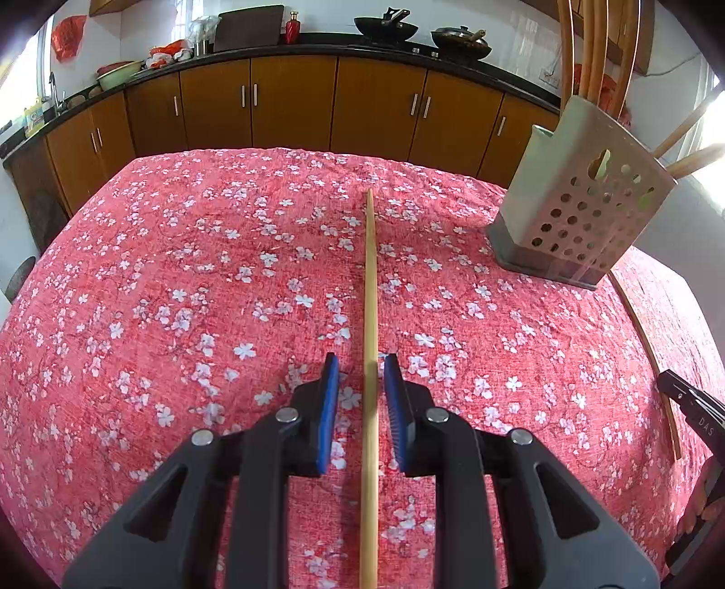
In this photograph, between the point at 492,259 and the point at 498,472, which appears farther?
the point at 492,259

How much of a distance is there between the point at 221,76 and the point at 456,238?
4.295ft

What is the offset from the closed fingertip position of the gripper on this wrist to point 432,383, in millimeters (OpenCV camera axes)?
(36, 9, 2)

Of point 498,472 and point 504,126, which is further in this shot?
point 504,126

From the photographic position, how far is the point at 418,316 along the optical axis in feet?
0.516

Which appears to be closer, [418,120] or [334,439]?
[334,439]

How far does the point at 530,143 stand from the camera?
0.154m

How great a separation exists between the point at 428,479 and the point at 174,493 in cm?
10.0

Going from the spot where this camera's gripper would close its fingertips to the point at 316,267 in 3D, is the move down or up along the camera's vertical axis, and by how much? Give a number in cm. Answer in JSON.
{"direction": "up", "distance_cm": 5.2}

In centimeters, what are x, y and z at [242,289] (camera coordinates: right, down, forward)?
(-6.9, -0.4, 15.2)

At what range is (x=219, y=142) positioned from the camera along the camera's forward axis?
109.1cm

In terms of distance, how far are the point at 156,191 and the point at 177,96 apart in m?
1.252

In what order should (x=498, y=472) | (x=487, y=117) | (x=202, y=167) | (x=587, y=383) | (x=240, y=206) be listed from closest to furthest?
(x=498, y=472) → (x=587, y=383) → (x=240, y=206) → (x=202, y=167) → (x=487, y=117)

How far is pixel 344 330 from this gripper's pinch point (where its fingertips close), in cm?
2.4

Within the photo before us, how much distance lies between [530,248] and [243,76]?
1.304m

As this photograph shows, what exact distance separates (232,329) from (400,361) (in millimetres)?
89

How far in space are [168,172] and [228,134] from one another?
1.130 meters

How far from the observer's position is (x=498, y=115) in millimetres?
996

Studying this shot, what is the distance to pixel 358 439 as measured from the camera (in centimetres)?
11.0

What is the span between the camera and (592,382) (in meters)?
0.138

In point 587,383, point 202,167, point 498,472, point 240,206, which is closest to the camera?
point 498,472

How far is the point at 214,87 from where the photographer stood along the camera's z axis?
2.824 ft

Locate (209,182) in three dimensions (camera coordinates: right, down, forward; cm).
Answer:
(-14.6, -10.8, 22.3)

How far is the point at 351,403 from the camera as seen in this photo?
0.120m

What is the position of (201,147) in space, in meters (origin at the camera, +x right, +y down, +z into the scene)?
(-0.808, -0.748, 1.094)

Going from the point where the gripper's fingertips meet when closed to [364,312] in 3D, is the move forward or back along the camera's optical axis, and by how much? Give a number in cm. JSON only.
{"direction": "forward", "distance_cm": 2.3}

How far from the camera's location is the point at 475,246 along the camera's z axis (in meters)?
0.208
